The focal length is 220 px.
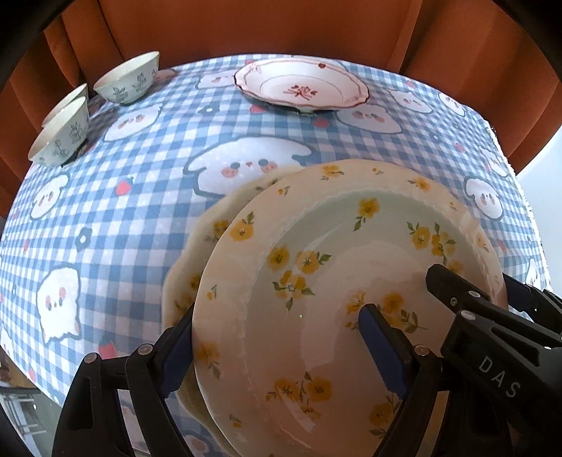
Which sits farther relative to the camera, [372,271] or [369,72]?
[369,72]

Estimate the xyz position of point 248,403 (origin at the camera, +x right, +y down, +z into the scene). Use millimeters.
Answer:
(-15, 70, 77)

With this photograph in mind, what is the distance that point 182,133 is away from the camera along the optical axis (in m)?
0.207

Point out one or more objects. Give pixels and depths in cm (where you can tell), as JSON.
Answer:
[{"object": "small bowls", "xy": [126, 81]}, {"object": "yellow-flowered plate", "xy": [316, 281], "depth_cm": 12.0}, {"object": "checked tablecloth", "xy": [141, 211], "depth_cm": 16.8}, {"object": "red-patterned plate", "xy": [302, 88], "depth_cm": 24.8}]

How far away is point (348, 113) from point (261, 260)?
0.834 feet

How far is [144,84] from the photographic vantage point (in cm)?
21.6

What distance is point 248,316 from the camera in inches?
3.68

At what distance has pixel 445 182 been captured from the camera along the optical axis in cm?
21.1

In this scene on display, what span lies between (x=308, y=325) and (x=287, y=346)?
0.017 m

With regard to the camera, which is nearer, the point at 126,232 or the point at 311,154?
the point at 126,232

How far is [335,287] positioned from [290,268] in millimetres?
29

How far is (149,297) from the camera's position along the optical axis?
14.1 cm

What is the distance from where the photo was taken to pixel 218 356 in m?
0.083

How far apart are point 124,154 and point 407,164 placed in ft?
1.123

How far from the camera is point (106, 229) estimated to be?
0.519 ft

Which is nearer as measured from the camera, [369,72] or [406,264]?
[406,264]

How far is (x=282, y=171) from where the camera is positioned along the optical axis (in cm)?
14.4

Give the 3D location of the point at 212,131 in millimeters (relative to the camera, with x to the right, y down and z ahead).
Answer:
(-79, -128, 209)
